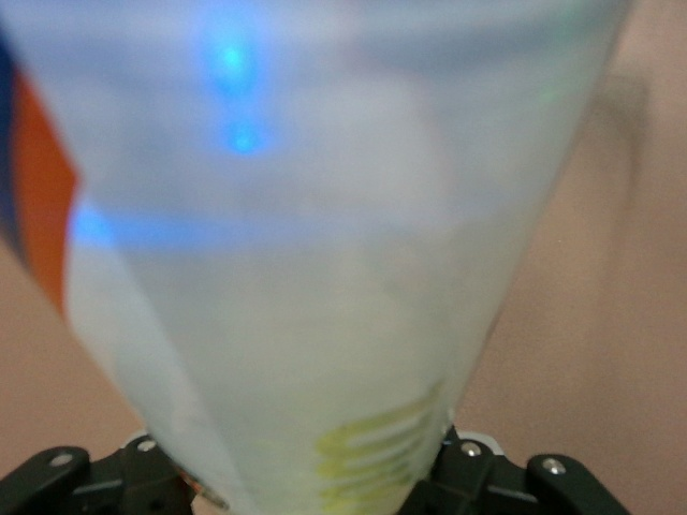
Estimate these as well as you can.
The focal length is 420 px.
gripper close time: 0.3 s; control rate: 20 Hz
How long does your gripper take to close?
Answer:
0.3 s
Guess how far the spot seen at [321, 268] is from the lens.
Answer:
16.9 centimeters
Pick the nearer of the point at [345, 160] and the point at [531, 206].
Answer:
the point at [345, 160]
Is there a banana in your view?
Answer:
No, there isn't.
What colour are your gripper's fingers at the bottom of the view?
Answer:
Black.
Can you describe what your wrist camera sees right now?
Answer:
A pale, translucent, blurry object fills most of the view, with bright blue glows on it and yellow-green markings near its bottom. Parts of a black gripper show at the bottom edge, and a plain brownish-pink surface lies behind. A patch of orange and dark blue is visible at the left.
